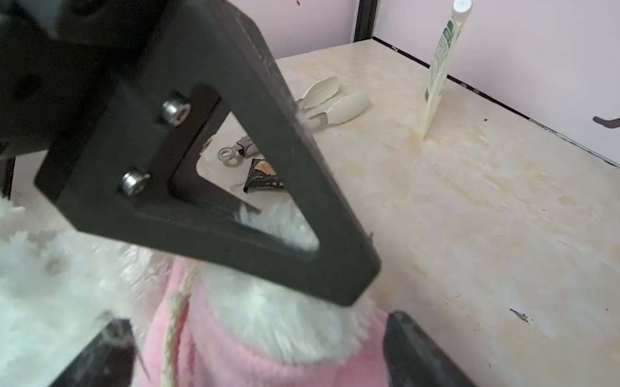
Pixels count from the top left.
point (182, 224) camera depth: 9 cm
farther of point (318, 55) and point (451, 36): point (318, 55)
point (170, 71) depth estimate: 7 cm
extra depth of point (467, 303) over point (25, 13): 30 cm
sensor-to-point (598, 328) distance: 35 cm
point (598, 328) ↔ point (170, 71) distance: 40 cm
